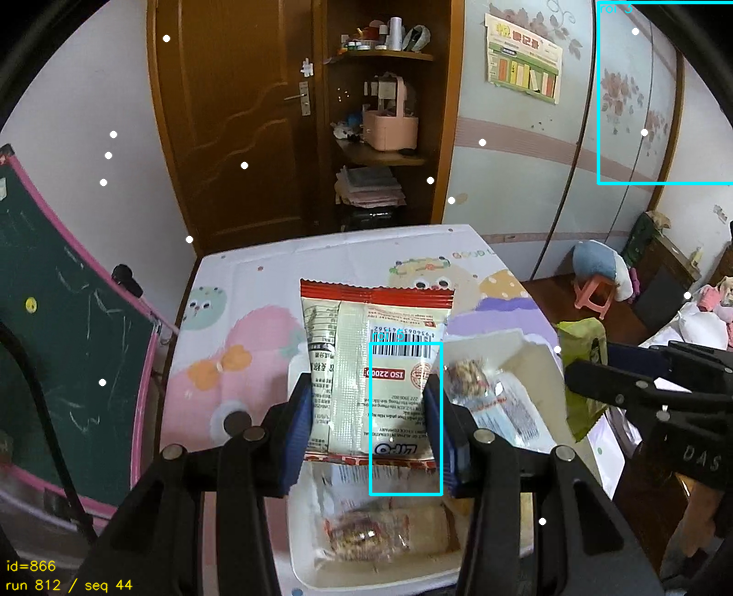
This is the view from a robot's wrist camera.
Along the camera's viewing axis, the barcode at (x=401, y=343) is 11.3cm out.
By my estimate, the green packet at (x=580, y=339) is 11.7cm from the camera.
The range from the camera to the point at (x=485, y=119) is 77.5cm.
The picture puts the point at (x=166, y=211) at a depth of 114.3cm.
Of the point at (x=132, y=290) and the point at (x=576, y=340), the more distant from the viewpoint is the point at (x=132, y=290).
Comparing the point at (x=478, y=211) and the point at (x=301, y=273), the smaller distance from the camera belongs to the point at (x=301, y=273).
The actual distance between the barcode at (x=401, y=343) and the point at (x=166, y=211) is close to 157.1cm.
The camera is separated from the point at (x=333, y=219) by 163.2cm.
